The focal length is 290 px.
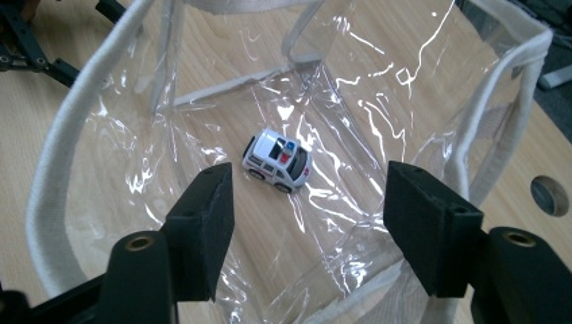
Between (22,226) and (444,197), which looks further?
(22,226)

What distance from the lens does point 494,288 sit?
6.4 cm

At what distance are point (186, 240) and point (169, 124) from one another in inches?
9.53

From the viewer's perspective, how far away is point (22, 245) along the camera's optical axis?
23.2 centimetres

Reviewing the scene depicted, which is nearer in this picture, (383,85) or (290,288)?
(290,288)

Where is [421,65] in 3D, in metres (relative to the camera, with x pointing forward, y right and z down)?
(0.372, 0.175, -0.125)

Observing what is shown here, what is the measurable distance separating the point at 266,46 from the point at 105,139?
0.646 ft

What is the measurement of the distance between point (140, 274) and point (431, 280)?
0.229ft

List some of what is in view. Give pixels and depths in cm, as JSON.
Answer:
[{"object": "car", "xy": [277, 162], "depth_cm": 25.0}]

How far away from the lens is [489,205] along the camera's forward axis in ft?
1.044

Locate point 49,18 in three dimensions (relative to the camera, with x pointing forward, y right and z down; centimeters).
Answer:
(30.3, -24.5, -15.1)

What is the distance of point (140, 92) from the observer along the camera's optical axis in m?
0.294

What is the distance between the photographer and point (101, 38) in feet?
1.009

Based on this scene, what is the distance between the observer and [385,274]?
266 millimetres

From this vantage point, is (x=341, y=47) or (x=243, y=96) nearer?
(x=243, y=96)

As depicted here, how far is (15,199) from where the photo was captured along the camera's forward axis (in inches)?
9.54

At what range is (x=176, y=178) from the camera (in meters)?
0.271

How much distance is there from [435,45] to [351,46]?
0.403 ft
